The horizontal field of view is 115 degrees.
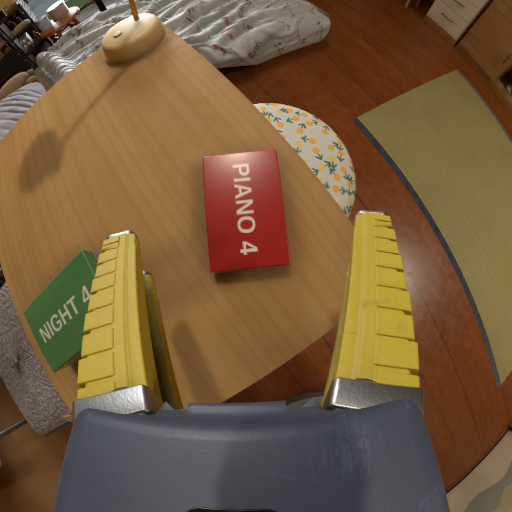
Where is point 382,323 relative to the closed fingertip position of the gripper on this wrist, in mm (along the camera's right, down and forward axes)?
(44, 24, -78)

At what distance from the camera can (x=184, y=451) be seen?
0.041 meters

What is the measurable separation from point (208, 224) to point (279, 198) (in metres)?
0.066

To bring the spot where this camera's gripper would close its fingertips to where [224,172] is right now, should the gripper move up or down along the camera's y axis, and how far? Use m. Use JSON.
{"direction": "up", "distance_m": 0.073}

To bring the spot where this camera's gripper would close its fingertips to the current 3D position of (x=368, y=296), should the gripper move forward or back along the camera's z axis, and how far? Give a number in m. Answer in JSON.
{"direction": "back", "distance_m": 0.068}

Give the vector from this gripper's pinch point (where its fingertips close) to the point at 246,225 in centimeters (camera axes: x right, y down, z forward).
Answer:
(-0.2, -2.3, 7.1)

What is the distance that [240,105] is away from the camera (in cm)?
24.6

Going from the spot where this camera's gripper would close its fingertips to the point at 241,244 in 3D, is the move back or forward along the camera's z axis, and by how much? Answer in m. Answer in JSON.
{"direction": "forward", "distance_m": 0.070}

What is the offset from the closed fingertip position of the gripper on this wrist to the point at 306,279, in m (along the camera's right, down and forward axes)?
(0.052, 0.025, 0.085)

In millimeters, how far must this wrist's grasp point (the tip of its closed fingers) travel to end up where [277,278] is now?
92

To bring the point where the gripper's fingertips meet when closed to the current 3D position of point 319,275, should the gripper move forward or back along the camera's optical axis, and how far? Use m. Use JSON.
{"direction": "forward", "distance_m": 0.085}

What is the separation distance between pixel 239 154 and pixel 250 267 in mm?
105

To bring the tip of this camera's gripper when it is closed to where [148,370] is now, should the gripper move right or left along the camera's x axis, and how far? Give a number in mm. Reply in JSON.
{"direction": "left", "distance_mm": 27}

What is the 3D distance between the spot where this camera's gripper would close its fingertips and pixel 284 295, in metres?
0.098

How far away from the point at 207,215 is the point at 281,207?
0.215 ft

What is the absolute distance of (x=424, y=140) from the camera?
0.982 meters

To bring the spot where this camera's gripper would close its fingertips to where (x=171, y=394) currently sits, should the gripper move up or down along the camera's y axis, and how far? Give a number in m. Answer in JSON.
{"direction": "down", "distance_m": 0.057}

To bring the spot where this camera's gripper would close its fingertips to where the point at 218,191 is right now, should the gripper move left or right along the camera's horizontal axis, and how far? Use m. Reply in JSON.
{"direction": "left", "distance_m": 0.028}

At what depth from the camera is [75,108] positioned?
24.9cm

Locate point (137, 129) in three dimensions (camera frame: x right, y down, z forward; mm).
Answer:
(-136, -145, 245)
